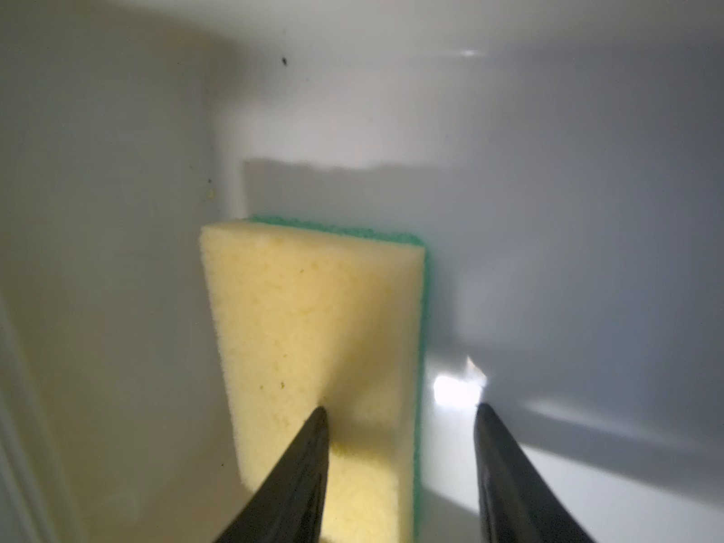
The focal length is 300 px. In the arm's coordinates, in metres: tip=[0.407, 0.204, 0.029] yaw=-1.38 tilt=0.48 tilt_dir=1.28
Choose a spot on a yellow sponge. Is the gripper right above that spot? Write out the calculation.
Yellow sponge: at (311, 329)
Going straight down, the gripper lands at: (396, 429)
Offset right in the picture ≈ -0.020 m
Offset up in the picture ≈ 0.033 m
Picture right, in the arm's axes = (cos(yaw), sin(yaw)) = (cos(-1.38), sin(-1.38)) = (0.190, -0.982)
Picture up, in the arm's axes = (-sin(yaw), cos(yaw)) = (0.982, 0.190)
Move = offset right × picture right + offset up × picture up = -0.020 × (0.190, -0.982) + 0.033 × (0.982, 0.190) = (0.029, 0.026) m
Goal = tip + move = (0.407, 0.204) + (0.029, 0.026) = (0.436, 0.230) m
Length of the move = √(0.029² + 0.026²) = 0.039 m
Lined up (within 0.02 m)? 0.039 ≥ 0.02, so no
